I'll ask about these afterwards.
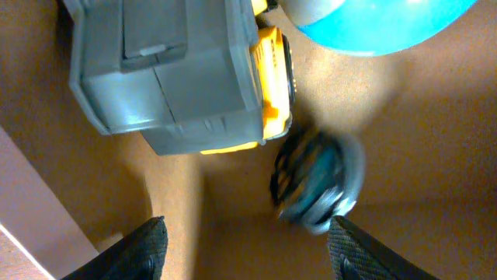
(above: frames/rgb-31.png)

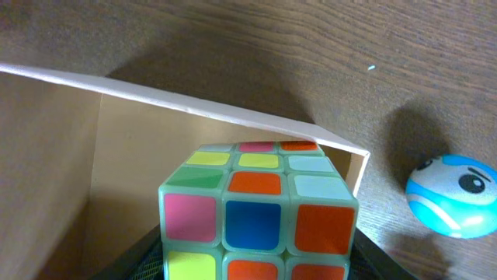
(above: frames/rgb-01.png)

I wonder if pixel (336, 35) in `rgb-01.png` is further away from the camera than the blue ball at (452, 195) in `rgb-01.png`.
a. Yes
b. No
a
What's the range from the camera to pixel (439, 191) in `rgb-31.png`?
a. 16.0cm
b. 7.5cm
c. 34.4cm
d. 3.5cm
a
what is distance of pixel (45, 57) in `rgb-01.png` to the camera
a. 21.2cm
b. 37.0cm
a
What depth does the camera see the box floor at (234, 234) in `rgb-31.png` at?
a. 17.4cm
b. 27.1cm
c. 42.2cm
a
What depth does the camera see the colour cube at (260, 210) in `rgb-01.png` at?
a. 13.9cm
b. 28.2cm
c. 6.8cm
c
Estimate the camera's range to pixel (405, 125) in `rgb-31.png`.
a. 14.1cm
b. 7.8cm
a
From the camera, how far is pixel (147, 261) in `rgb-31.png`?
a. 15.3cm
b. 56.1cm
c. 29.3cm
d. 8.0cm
d
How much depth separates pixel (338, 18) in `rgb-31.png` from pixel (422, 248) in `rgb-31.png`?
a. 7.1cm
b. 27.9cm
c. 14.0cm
a
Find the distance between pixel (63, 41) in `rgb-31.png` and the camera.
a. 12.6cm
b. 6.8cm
b
